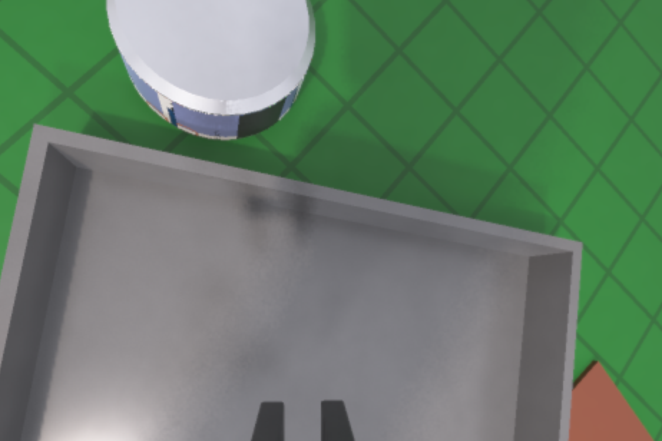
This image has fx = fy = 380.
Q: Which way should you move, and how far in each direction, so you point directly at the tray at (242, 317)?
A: Left by 1.1 inches and up by 1.0 inches
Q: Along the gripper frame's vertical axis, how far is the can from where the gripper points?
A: Up by 5.4 inches
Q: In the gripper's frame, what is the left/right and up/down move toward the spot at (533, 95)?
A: Right by 5.7 inches and up by 6.1 inches
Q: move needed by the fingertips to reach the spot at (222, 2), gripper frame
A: Left by 1.3 inches, up by 6.3 inches and forward by 1.8 inches
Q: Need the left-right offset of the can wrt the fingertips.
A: Left by 1.4 inches
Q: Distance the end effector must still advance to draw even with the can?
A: 1.6 inches
